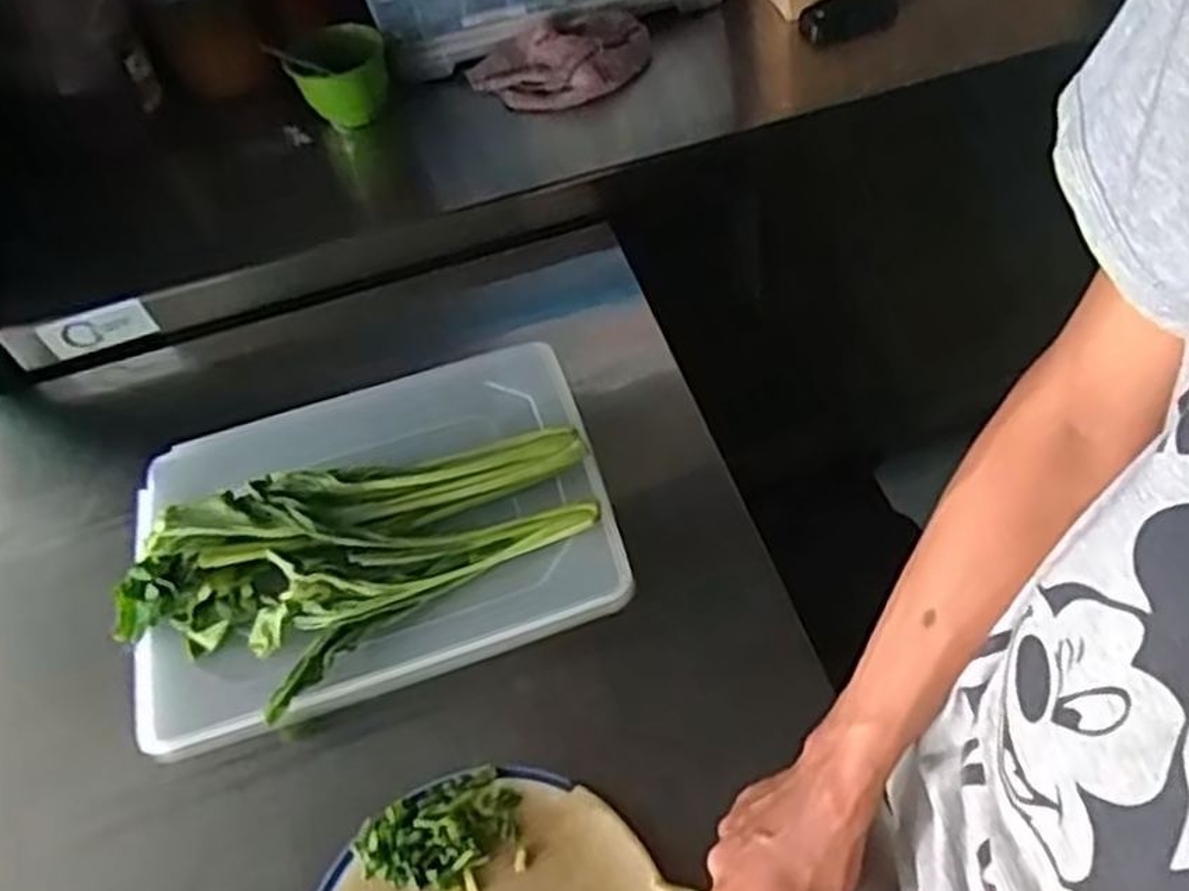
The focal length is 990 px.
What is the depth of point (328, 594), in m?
0.710
